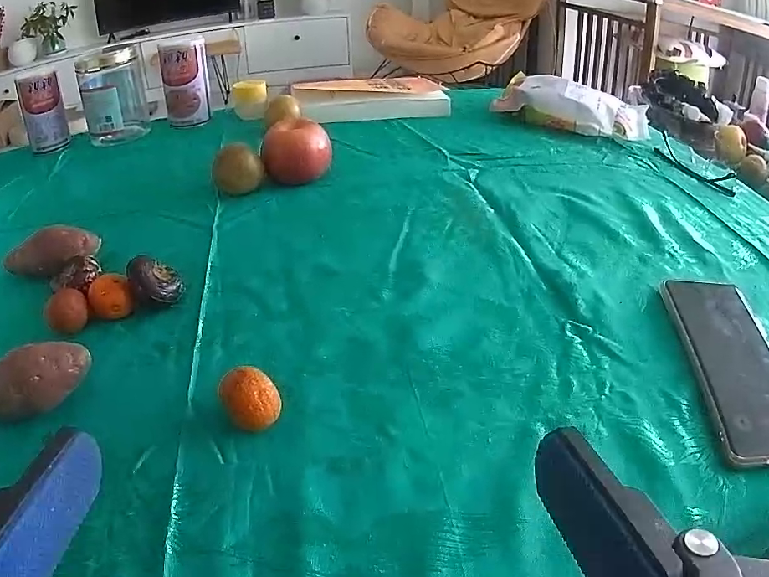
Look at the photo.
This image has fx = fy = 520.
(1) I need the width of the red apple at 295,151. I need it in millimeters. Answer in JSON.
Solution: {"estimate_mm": 66}
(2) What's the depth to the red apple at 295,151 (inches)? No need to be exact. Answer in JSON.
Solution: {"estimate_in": 18}
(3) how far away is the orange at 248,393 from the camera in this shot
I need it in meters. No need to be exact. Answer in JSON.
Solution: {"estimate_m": 0.24}
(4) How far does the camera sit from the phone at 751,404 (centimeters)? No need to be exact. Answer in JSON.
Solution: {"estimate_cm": 21}
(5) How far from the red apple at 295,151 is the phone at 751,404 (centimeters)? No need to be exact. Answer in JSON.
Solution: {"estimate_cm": 41}
